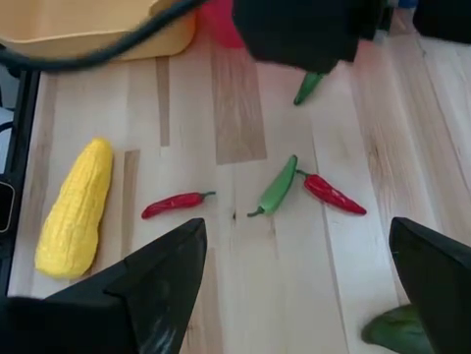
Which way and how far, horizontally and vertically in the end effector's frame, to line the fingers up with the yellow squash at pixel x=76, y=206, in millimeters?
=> left 164, down 53
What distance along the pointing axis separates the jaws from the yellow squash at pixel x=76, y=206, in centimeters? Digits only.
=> 13.2
